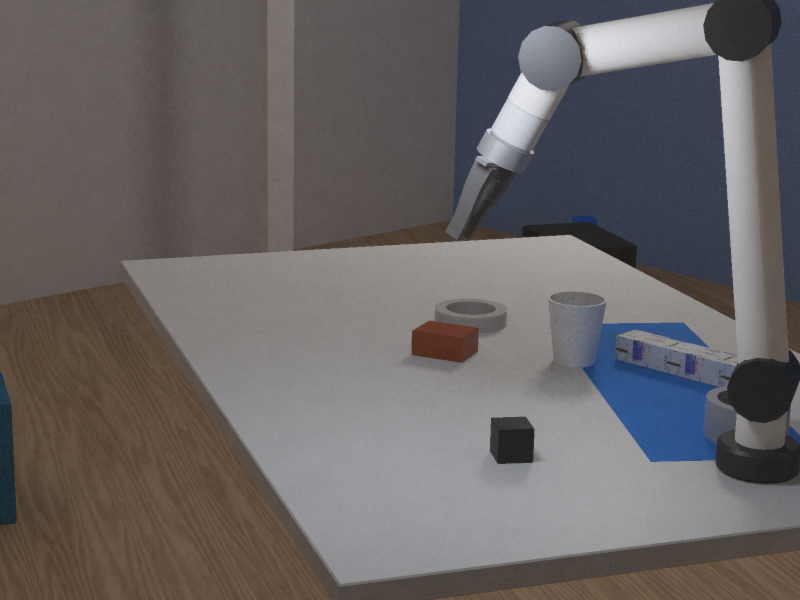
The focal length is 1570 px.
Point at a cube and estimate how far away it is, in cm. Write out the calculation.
Position in the image: (512, 440)
Edges: (512, 417), (512, 462)
Apparent span = 462 − 417 = 45 px
Real span ≈ 5.3 cm
Depth = focal length × real span / apparent span = 1570 × 5.3 / 45 = 184.9 cm
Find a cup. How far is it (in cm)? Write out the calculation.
Position in the image: (575, 326)
Edges: (551, 329), (600, 329)
Apparent span = 600 − 551 = 49 px
Real span ≈ 6.8 cm
Depth = focal length × real span / apparent span = 1570 × 6.8 / 49 = 217.9 cm
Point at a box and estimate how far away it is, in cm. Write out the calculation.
Position in the image: (445, 341)
Edges: (412, 336), (477, 346)
Apparent span = √((477 − 412)² + (346 − 336)²) = 66 px
Real span ≈ 9.4 cm
Depth = focal length × real span / apparent span = 1570 × 9.4 / 66 = 223.6 cm
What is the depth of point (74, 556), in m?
3.336
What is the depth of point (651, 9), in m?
5.710
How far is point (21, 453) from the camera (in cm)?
391.0
